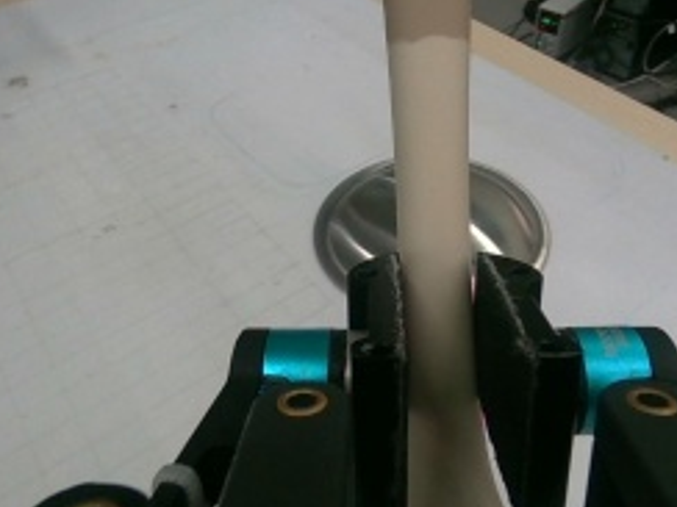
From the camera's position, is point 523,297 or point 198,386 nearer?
point 523,297

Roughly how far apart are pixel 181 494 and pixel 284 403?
0.014m

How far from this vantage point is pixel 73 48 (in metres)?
0.596

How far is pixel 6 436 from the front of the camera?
0.305 meters

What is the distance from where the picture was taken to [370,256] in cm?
36.4

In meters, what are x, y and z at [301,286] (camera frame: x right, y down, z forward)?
(-0.021, 0.020, 0.358)

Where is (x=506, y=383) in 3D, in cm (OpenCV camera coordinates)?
(2.4, 1.8, 8.3)

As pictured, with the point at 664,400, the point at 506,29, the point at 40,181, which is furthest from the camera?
the point at 506,29

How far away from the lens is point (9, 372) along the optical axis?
33.2 cm

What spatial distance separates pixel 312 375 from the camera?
0.081 m

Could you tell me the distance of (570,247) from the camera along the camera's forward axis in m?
0.363

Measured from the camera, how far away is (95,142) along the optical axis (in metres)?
0.481

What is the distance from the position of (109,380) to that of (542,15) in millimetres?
1742

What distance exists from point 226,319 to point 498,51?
36.0 cm

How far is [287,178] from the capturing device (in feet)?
1.412

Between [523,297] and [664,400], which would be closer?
[664,400]

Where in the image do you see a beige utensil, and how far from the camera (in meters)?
[428, 120], 0.097 meters

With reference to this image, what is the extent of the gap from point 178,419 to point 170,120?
0.274 meters
